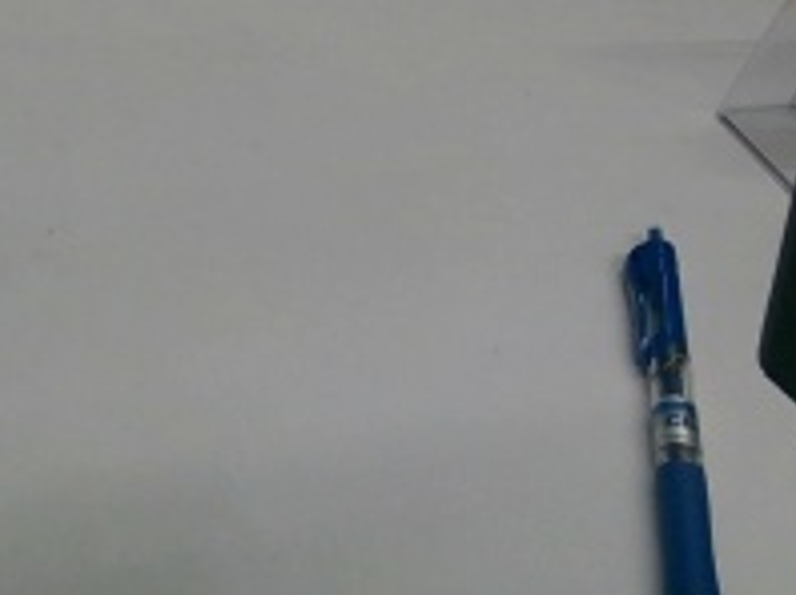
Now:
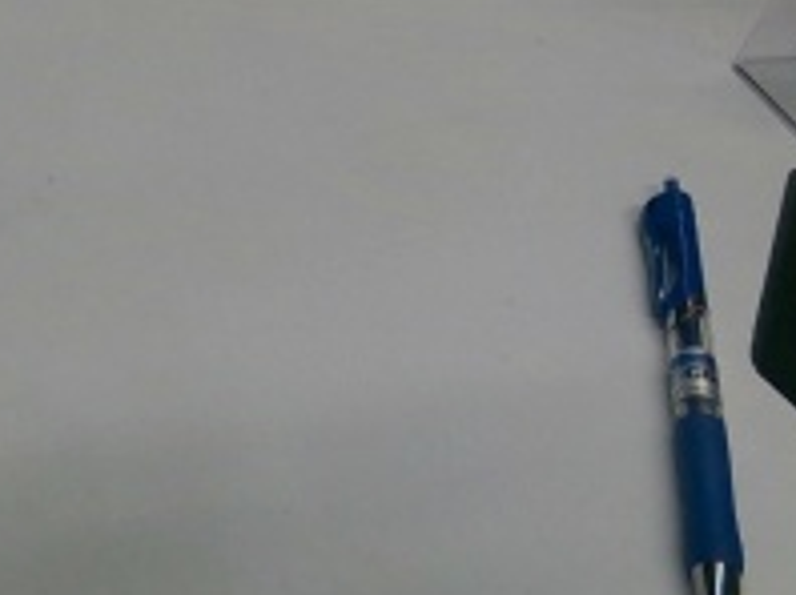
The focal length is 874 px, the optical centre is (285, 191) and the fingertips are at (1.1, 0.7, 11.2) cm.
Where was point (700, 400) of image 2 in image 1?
[680, 448]
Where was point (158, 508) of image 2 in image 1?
[145, 549]
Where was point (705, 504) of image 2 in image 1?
[685, 553]
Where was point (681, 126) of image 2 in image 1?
[666, 175]
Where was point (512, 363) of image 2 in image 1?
[496, 410]
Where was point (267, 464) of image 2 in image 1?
[253, 506]
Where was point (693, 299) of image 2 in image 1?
[674, 347]
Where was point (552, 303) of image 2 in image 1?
[536, 351]
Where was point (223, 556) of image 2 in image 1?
out of view
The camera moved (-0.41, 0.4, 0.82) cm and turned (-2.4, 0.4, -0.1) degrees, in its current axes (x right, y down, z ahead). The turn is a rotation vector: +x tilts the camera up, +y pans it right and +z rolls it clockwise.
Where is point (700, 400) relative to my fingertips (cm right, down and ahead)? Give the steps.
In image 1: (680, 448)
Lens distortion: small
With the camera's turn undone = (680, 448) rotated by (2.4, -0.4, 0.1) degrees = (668, 409)
Parallax in x = 668 - 700 = -32 px
Pixels from centre = 668 - 285 = 383 px
Depth = (focal length * move right - pixels from centre * move ahead) / parallax = (874 * (-0.41) - 383 * 0.82) / (-32) = (-358.34 - 314.06) / (-32) = -672.4 / (-32) = 21.0 cm
Right of the camera = (x - centre x) * depth / focal length = (700 - 285) * 21.0 / 874 = 10.0 cm
Down from the camera = (y - centre y) * depth / focal length = (400 - 191) * 21.0 / 874 = 5.0 cm
From the fingertips = (right, down, depth) - fingertips = (10.0, 5.0, 21.0) - (1.1, 0.7, 11.2) = (8.9, 4.3, 9.8) cm
Would the fingertips close on that exact spot? no
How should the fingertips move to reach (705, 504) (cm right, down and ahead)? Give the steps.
In image 1: (685, 553)
Lens distortion: small
With the camera's turn undone = (685, 553) rotated by (2.4, -0.4, 0.1) degrees = (671, 510)
Parallax in x = 671 - 705 = -34 px
Pixels from centre = 671 - 285 = 386 px
Depth = (focal length * move right - pixels from centre * move ahead) / parallax = (874 * (-0.41) - 386 * 0.82) / (-34) = (-358.34 - 316.52) / (-34) = -674.86 / (-34) = 19.8 cm
Right of the camera ≈ 9.7 cm
Down from the camera ≈ 7.2 cm
From the fingertips = (right, down, depth) - fingertips = (9.7, 7.2, 19.8) - (1.1, 0.7, 11.2) = (8.6, 6.5, 8.6) cm
Would the fingertips close on that exact spot? no
